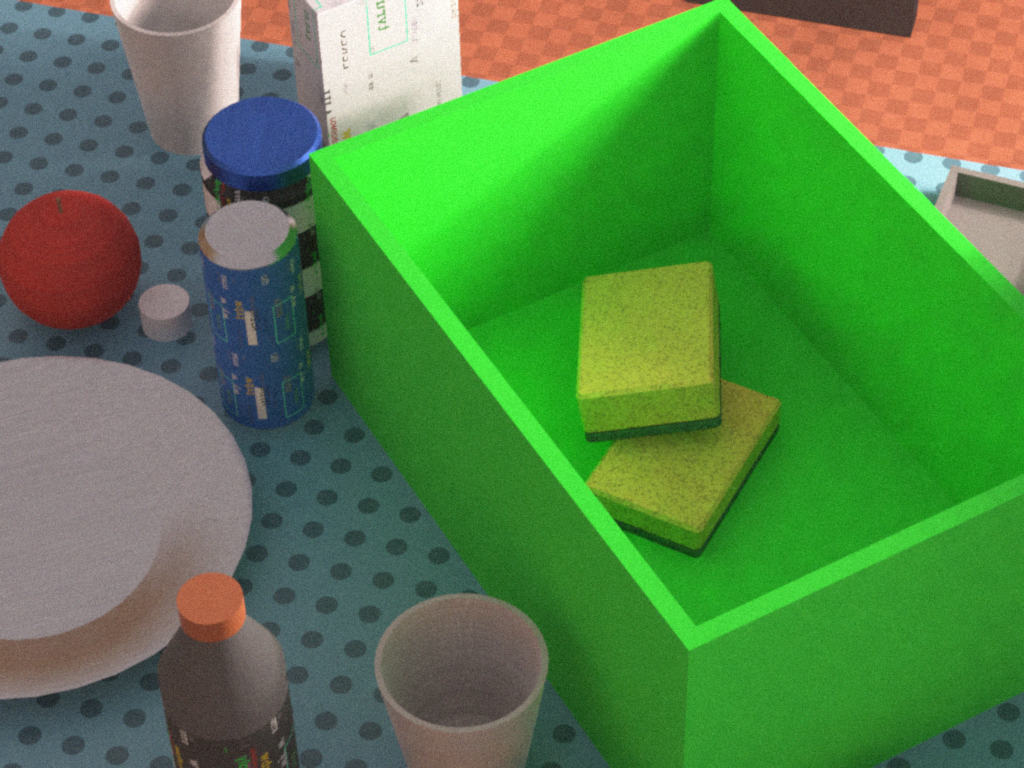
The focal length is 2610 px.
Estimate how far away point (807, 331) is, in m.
1.51
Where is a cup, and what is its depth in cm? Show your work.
Position in the image: (462, 682)
Edge pixels: (377, 680), (544, 680)
Size in pixels = 544 - 377 = 167 px
Actual size ~ 8.0 cm
Depth = focal length * actual size / size in pixels = 2610 * 8.0 / 167 = 125.0 cm
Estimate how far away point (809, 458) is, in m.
1.45
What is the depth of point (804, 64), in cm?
296.9
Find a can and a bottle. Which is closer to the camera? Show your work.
Can: at (257, 314), depth ~ 140.3 cm
Bottle: at (225, 683), depth ~ 118.9 cm
Comparison: 118.9 < 140.3
Answer: bottle
